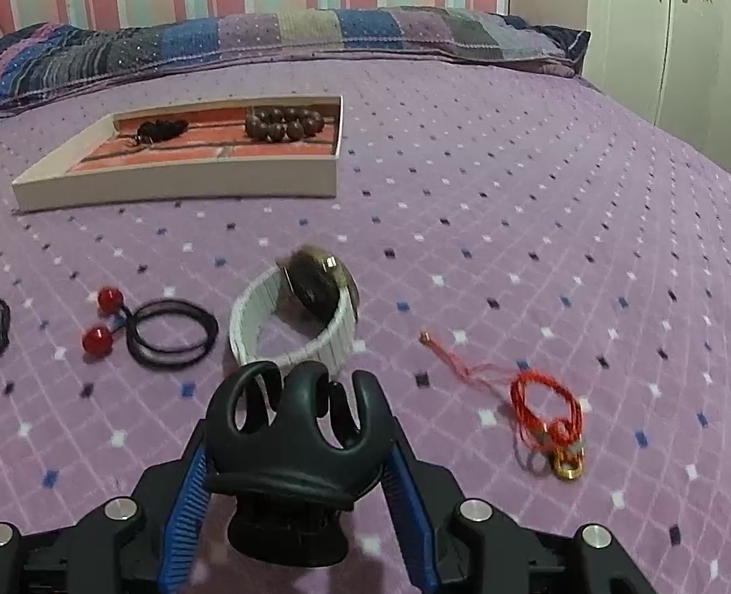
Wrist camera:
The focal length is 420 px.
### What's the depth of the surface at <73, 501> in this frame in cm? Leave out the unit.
12.3

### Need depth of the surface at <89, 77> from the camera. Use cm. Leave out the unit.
88.2

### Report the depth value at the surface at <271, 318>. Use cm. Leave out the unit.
21.7

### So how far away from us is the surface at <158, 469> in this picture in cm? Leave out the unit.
8.0

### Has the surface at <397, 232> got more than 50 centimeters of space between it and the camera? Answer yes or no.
No

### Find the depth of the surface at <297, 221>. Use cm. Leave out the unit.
30.4

